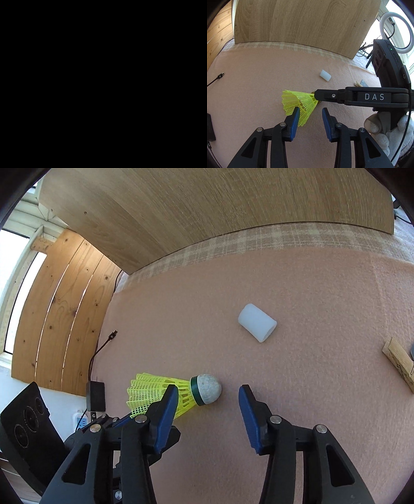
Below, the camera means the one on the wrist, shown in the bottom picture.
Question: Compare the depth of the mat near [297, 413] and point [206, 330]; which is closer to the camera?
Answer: The mat near [297, 413] is nearer.

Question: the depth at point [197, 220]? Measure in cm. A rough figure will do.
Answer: Looks like 18 cm.

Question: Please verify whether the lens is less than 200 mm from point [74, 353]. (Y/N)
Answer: N

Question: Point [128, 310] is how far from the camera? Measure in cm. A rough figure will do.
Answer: 30 cm.

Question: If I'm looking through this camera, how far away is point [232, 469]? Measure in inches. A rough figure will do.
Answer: Around 4 in.

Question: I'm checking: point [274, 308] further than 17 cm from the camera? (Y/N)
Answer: N

